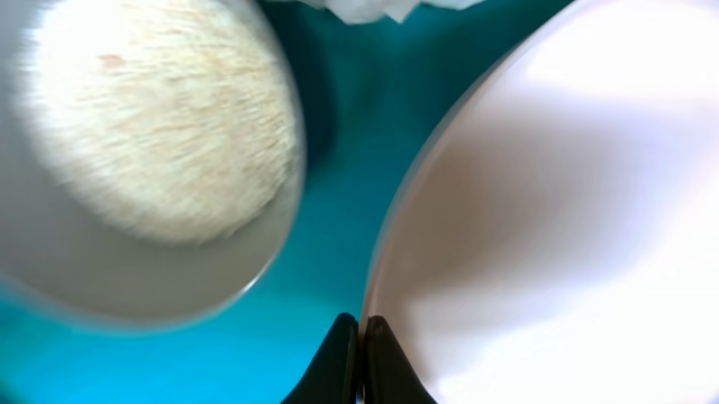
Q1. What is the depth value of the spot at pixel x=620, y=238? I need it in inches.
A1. That's 4.7 in.

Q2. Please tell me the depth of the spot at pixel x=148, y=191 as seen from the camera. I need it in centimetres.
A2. Somewhere near 13.8 cm.

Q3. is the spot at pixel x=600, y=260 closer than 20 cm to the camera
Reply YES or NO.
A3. YES.

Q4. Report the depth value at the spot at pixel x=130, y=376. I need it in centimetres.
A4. It's roughly 18.7 cm from the lens.

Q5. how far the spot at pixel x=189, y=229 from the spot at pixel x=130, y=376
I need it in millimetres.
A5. Around 105 mm, point to point.

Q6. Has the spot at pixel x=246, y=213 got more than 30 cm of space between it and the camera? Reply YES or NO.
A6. NO.

